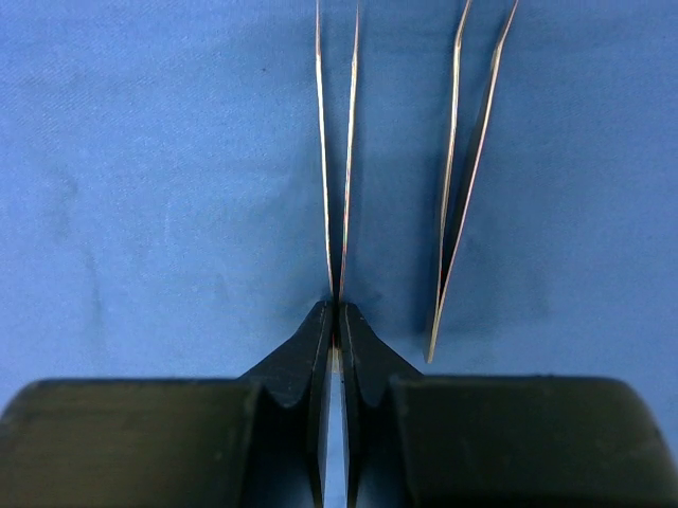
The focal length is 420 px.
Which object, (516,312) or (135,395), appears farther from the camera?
(516,312)

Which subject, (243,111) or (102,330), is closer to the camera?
(243,111)

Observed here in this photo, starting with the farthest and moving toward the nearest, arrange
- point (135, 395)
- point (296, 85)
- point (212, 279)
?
point (212, 279) → point (296, 85) → point (135, 395)

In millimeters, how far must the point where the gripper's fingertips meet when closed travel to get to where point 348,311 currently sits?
20

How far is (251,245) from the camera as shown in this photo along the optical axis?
136mm

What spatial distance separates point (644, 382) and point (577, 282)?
0.198 ft

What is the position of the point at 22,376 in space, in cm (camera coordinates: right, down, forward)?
(-12.4, 4.9, 16.2)

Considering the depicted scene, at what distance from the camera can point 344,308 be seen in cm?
13.4

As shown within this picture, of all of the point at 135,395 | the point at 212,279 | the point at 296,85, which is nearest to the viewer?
the point at 135,395

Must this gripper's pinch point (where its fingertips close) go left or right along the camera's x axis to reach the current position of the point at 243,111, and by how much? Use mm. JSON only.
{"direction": "left", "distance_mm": 23}

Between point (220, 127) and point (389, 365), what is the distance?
0.264 ft

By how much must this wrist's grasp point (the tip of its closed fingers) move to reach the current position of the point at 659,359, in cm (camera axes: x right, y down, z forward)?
(12.6, 2.2, 0.7)

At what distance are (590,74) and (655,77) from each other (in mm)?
18

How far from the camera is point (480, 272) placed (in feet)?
0.46

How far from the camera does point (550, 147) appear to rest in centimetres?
12.0

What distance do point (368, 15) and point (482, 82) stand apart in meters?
0.04

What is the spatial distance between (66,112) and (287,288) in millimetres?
84

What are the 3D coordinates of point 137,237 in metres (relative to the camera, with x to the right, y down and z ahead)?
(-0.065, -0.005, 0.135)

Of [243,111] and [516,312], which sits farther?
[516,312]

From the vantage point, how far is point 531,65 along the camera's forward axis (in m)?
0.11

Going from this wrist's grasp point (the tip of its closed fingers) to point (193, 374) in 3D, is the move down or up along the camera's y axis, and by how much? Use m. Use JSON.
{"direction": "down", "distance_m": 0.029}

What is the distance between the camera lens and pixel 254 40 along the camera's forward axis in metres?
0.11

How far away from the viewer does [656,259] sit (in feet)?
0.45

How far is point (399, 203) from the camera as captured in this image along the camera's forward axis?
12.8 cm

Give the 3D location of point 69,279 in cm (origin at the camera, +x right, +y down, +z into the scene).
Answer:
(-9.2, 0.9, 14.2)

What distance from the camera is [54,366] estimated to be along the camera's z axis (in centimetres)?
16.0
